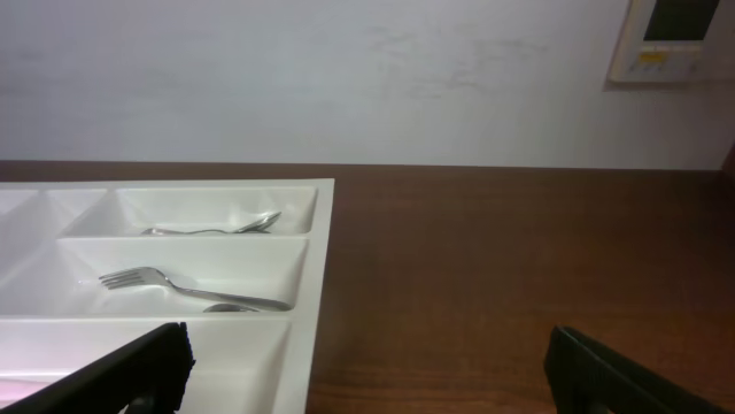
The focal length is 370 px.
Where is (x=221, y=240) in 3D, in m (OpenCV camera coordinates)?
(-0.135, 0.033, 0.352)

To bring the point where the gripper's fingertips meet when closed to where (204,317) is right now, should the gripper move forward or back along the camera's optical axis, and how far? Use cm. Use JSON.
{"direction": "forward", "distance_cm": 17.8}

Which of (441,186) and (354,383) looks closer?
(354,383)

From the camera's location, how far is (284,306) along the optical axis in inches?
13.13

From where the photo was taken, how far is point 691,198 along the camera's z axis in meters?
0.534

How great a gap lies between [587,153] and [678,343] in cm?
39.7

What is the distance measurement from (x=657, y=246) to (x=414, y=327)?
12.61 inches

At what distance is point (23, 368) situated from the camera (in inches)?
10.80

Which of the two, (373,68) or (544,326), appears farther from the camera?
(373,68)

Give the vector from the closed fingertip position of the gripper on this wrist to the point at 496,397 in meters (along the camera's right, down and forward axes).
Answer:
(0.095, 0.102, 0.169)

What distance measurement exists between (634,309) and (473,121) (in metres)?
0.359

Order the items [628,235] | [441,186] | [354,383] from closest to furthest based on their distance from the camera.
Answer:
[354,383] → [628,235] → [441,186]

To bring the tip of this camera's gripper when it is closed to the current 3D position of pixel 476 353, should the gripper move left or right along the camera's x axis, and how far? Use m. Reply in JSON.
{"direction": "right", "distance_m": 0.090}

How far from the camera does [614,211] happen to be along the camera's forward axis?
1.635ft

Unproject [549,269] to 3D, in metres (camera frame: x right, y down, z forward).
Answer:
(0.194, 0.067, 0.389)

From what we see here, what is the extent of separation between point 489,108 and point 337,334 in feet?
1.463

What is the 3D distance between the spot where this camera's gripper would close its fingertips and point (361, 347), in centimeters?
22.1

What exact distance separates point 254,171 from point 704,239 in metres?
0.614

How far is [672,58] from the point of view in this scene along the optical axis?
55.3 cm

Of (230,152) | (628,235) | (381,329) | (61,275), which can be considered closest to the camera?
(381,329)

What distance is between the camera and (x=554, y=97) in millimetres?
587

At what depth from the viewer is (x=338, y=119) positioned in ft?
1.976

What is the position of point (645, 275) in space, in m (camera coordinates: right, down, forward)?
(0.293, 0.072, 0.383)

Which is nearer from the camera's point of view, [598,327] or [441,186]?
[598,327]

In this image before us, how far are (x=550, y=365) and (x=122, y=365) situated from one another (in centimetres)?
9.6

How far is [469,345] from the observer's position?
0.303 metres

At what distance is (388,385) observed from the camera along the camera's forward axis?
0.272m
